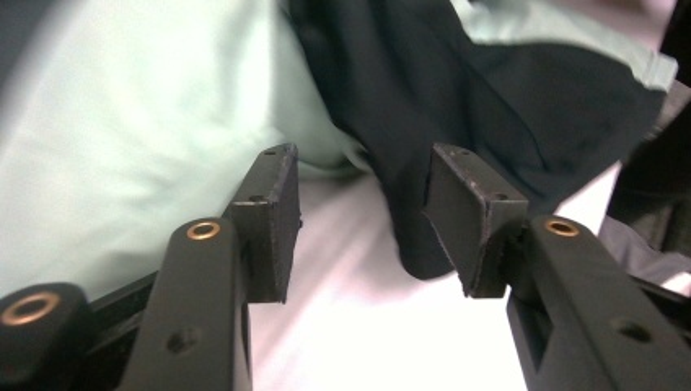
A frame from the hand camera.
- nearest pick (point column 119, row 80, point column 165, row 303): Point column 165, row 303
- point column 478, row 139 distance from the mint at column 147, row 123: 161mm
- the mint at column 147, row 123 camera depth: 167mm
